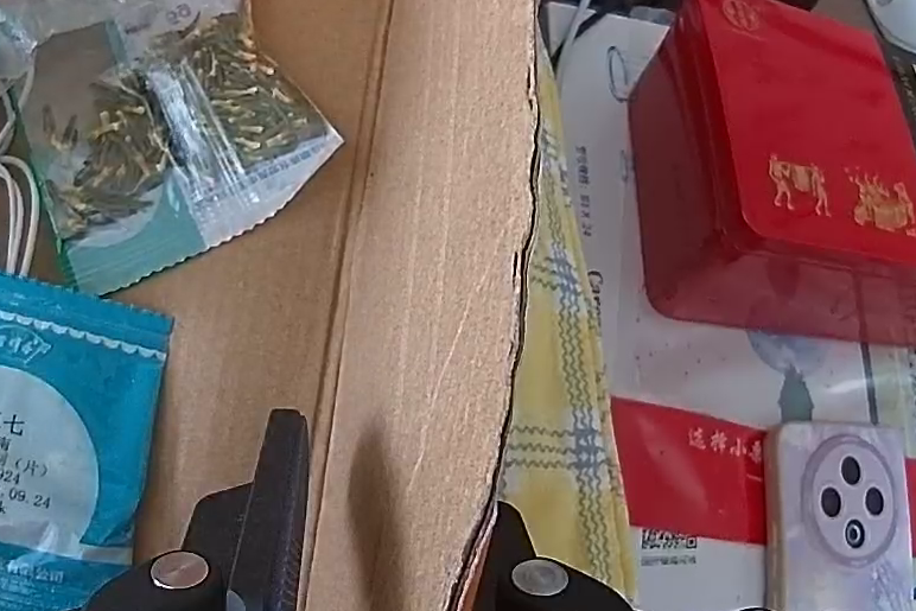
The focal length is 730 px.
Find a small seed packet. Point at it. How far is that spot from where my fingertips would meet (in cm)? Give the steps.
Where the fingertips would meet: at (356, 445), depth ≈ 12.9 cm
Small seed packet: at (167, 139), depth ≈ 18.1 cm
Ahead = object depth - fingertip depth = 18.1 - 12.9 = 5.2 cm
Right of the fingertips ≈ -4.8 cm
Down from the fingertips ≈ -6.3 cm
Straight-line distance = √(ahead² + right² + down²) = √(5.2² + (-4.8)² + (-6.3)²) = 9.5 cm
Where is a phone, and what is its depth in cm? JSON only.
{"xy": [833, 482], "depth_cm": 23.0}
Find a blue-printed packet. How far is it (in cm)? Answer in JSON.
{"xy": [16, 396], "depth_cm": 14.2}
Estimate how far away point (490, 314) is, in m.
0.08
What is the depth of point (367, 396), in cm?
13.1
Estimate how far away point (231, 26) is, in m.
0.20
